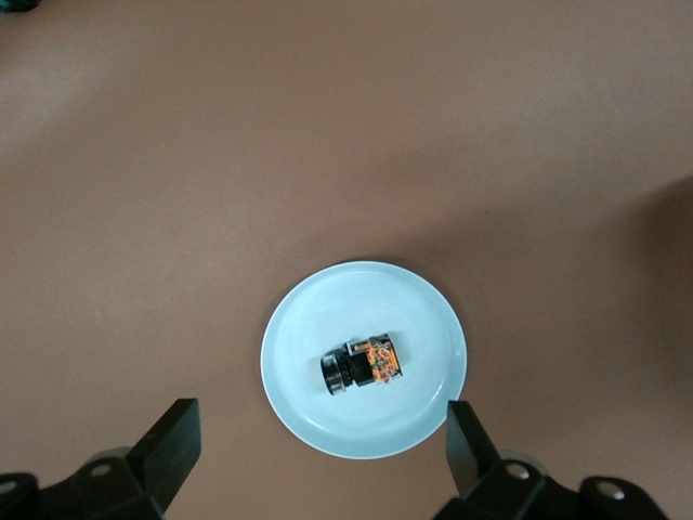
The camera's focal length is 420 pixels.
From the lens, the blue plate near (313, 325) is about 39 centimeters away.
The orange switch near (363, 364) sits 37 centimeters from the camera.
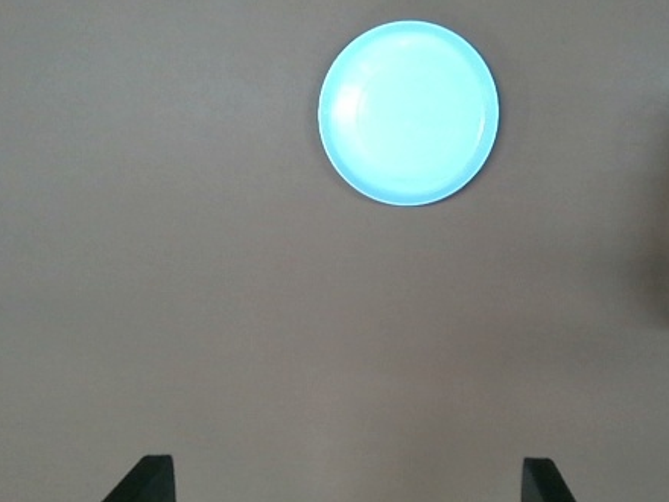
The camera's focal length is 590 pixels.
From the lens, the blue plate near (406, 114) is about 62 centimeters away.
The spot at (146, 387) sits 72 centimeters from the camera.
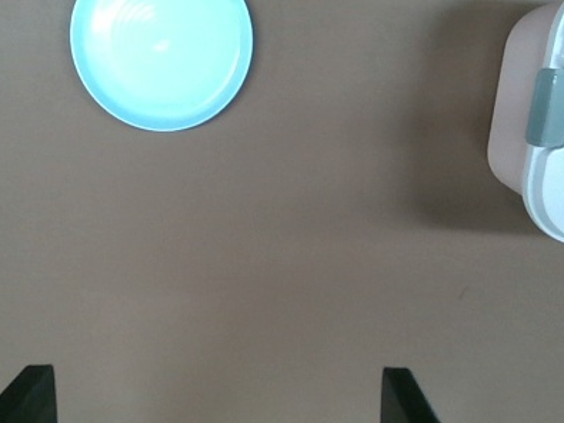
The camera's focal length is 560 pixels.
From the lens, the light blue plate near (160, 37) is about 56 centimeters away.
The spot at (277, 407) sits 70 centimeters from the camera.
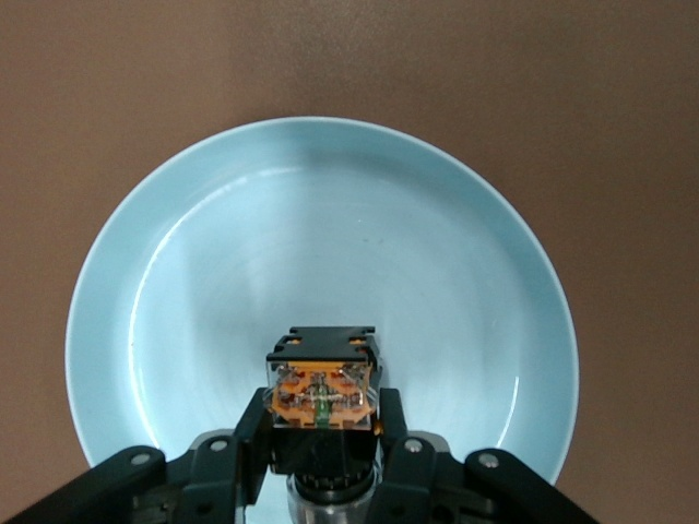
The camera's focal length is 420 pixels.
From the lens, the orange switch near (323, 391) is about 13 centimeters away.
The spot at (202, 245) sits 16 centimeters from the camera.
